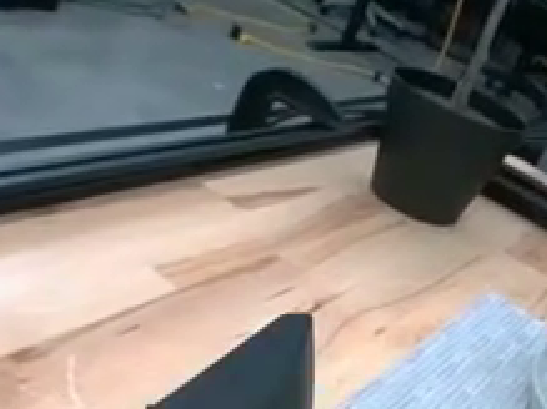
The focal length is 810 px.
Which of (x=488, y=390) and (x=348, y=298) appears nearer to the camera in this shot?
(x=488, y=390)

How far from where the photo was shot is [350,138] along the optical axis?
82.2cm

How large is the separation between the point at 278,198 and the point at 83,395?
0.298 m

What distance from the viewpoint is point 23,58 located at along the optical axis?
3.458 meters

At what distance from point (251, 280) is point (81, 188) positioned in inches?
4.86

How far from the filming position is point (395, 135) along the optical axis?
2.248ft

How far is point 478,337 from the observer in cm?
51.9

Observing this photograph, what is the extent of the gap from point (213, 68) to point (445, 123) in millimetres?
3677

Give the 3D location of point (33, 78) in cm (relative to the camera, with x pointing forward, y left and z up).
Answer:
(329.4, 92.3, 49.3)

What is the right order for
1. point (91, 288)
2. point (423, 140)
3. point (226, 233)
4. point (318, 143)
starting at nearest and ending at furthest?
1. point (91, 288)
2. point (226, 233)
3. point (423, 140)
4. point (318, 143)

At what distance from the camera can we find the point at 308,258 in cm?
55.1

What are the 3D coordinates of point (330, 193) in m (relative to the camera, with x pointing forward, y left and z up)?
(0.677, -0.050, 0.009)

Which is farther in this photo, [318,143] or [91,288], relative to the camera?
[318,143]

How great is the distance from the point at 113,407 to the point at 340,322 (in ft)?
0.548

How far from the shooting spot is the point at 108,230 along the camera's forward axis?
496mm

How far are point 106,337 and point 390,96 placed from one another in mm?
380

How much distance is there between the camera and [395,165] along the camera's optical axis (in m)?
0.689

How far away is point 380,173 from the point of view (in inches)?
27.71

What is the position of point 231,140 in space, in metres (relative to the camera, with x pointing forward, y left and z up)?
(0.683, 0.033, 0.053)

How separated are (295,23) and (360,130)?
417.5 centimetres

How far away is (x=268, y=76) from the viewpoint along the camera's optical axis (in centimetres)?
78.6

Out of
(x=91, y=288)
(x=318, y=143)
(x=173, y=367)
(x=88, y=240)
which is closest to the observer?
(x=173, y=367)

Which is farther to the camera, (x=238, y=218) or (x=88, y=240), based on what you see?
(x=238, y=218)
